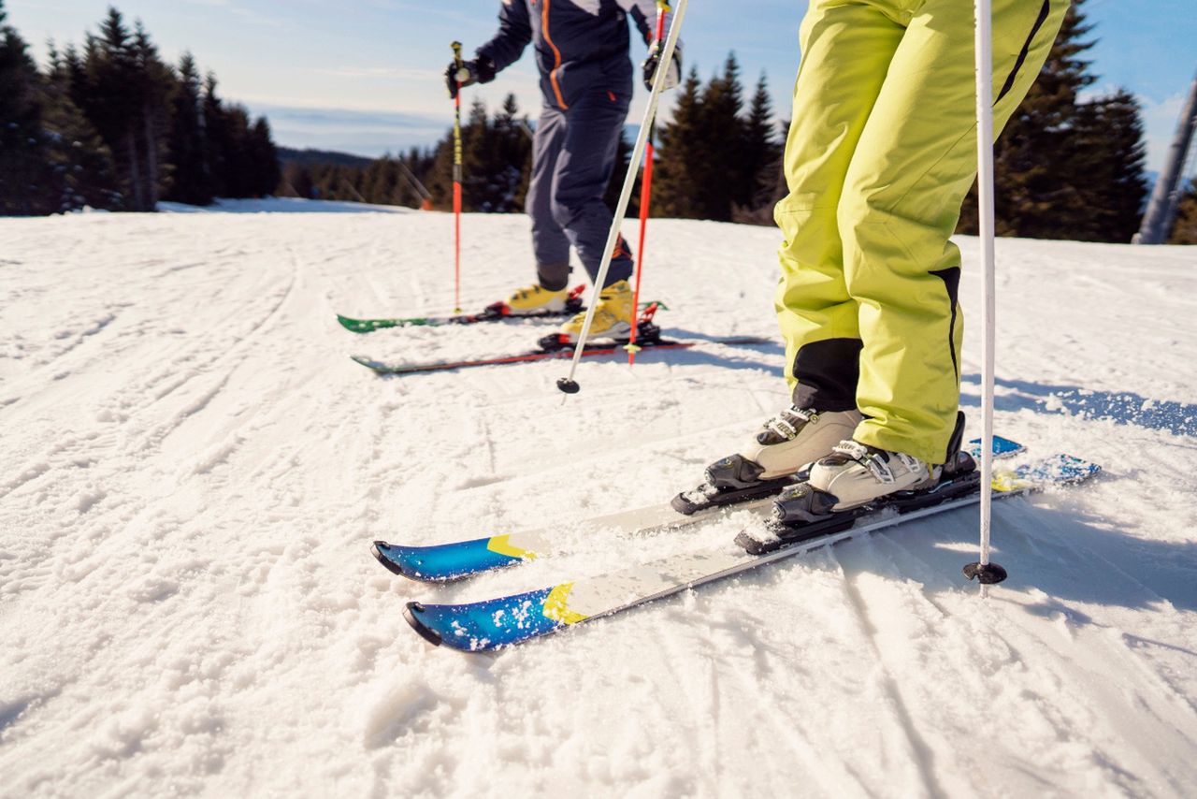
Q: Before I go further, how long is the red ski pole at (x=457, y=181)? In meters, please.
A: 1.20
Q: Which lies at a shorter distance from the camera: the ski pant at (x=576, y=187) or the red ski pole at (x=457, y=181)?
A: ski pant
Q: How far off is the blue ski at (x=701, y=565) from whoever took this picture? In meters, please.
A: 1.34
